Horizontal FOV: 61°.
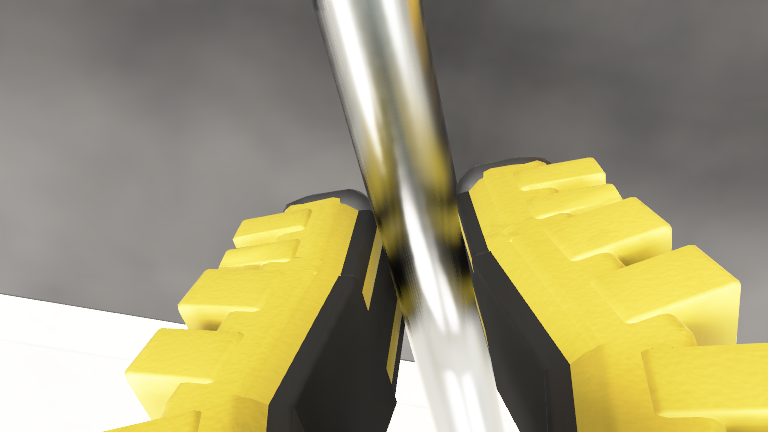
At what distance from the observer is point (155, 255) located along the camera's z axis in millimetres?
180

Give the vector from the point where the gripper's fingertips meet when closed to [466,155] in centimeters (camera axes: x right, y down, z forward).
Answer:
(1.2, -2.7, 4.1)

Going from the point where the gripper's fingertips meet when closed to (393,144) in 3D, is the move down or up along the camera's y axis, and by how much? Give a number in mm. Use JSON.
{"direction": "up", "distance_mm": 23}

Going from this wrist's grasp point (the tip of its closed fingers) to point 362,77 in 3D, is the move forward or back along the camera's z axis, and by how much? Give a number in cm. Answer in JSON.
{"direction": "back", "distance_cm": 2.1}

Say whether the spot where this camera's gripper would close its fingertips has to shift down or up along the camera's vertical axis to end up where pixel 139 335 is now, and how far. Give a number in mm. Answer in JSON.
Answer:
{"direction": "down", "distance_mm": 255}

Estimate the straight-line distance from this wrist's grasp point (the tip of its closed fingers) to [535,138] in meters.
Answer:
0.056

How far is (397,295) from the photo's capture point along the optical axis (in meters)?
0.127

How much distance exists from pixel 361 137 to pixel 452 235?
0.081ft

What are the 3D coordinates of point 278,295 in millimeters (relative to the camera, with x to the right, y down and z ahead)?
(-15, 12, 95)

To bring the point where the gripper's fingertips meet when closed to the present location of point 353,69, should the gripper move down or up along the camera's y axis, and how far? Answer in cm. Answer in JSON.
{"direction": "up", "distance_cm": 3.4}

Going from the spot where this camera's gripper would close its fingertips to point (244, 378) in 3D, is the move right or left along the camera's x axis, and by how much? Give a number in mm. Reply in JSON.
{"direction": "left", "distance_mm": 26}

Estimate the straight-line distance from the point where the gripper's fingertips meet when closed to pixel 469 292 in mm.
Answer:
11

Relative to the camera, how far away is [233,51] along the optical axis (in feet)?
0.482

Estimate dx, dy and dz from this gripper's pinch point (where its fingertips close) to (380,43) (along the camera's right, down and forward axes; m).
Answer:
(-0.009, -0.037, -0.024)

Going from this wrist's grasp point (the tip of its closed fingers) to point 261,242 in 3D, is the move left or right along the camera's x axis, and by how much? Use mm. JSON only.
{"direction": "left", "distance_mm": 29}

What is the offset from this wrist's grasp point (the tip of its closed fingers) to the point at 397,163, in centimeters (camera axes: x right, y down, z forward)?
(-0.6, -2.0, -1.3)

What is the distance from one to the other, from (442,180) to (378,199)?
0.45 inches

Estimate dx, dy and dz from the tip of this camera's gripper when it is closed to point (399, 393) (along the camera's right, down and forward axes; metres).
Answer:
(0.028, 0.403, 1.400)

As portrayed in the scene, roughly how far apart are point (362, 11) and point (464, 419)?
0.089 meters

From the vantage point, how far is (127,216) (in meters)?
0.173
